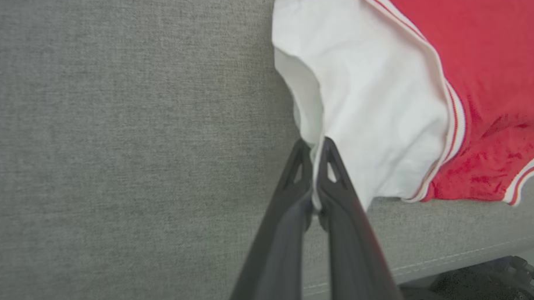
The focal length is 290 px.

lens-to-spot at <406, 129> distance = 13.1 cm
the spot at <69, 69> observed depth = 14.2 cm
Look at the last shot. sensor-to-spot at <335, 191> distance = 7.9 cm
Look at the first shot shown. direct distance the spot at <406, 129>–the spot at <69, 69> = 16.4 cm
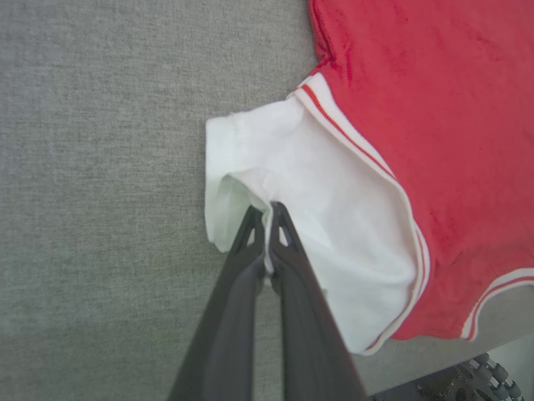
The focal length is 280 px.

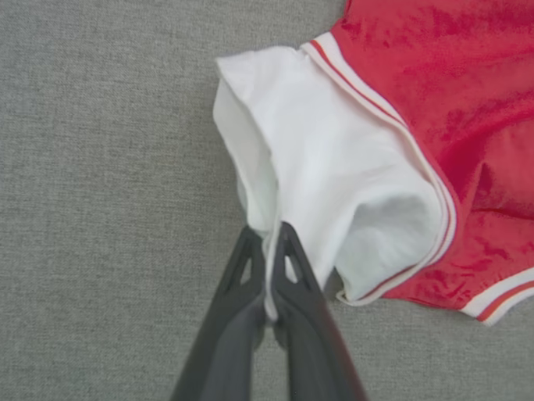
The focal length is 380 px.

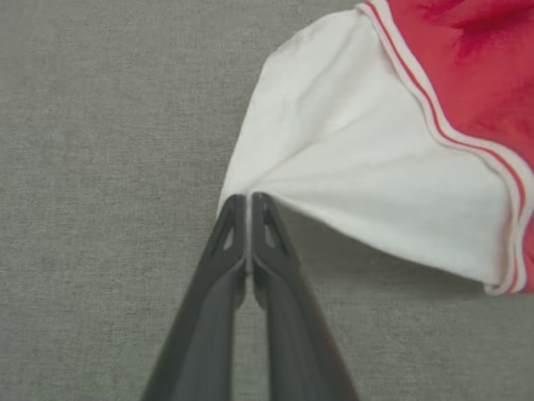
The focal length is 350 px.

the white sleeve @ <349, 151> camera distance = 14.3 cm
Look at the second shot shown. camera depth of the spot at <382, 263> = 12.6 cm
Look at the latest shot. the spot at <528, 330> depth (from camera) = 16.8 cm
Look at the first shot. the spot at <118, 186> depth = 14.6 cm
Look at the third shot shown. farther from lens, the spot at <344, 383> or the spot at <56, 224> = the spot at <56, 224>
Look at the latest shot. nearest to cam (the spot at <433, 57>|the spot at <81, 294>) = the spot at <81, 294>
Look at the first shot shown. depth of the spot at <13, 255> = 14.0 cm
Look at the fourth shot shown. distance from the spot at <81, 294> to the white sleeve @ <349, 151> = 13.9 cm
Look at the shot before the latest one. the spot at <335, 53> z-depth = 18.8 cm
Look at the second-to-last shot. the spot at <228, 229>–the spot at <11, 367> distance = 10.5 cm
